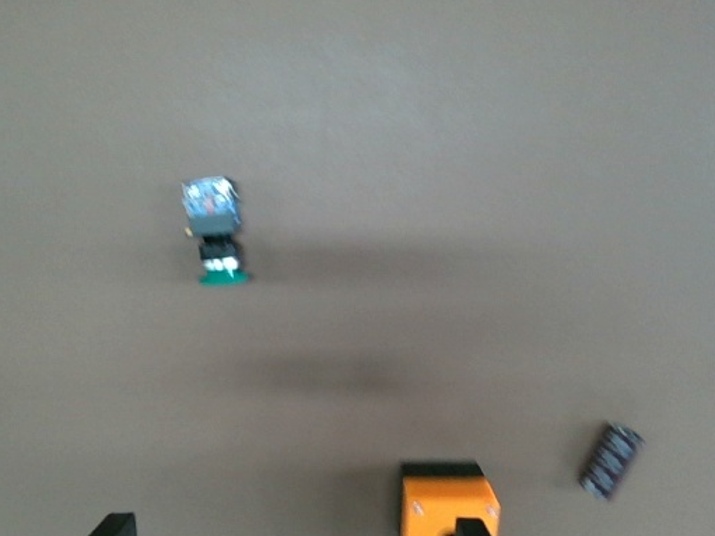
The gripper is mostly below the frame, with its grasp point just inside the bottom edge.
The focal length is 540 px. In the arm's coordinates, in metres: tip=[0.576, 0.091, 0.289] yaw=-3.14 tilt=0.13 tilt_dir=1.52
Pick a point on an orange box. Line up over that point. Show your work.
Orange box: at (434, 500)
Going straight down, the gripper lands at: (322, 318)
Offset right in the image ≈ 0.089 m
Offset up in the image ≈ -0.139 m
Image right, in the arm's axes = (cos(yaw), sin(yaw)) = (cos(-3.14), sin(-3.14)) = (-1.000, -0.002)
Image up, in the arm's axes = (-sin(yaw), cos(yaw)) = (0.002, -1.000)
Move = offset right × image right + offset up × image up = 0.089 × (-1.000, -0.002) + (-0.139) × (0.002, -1.000) = (-0.089, 0.139) m
New position = tip + move = (0.576, 0.091) + (-0.089, 0.139) = (0.487, 0.230) m
Distance to move = √((-0.089)² + 0.139²) = 0.165 m
Lined up before the move (within 0.02 m)? 0.165 ≥ 0.02, so no
